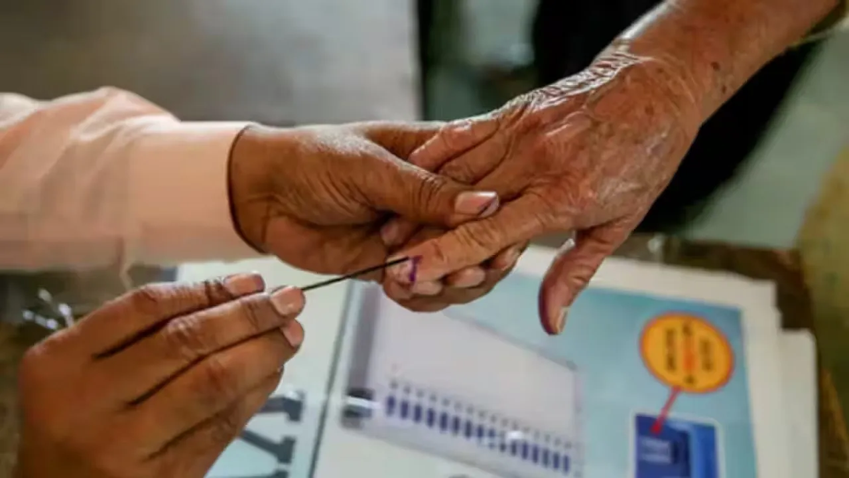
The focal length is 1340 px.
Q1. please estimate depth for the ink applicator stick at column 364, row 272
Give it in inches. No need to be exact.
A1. 23 inches

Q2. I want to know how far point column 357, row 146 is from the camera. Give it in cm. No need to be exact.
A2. 57 centimetres

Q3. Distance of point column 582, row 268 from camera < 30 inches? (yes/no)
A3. yes

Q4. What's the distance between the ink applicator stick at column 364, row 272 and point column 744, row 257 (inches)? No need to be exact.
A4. 8 inches

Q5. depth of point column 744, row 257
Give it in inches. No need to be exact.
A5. 26 inches

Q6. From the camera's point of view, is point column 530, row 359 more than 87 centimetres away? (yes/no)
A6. no

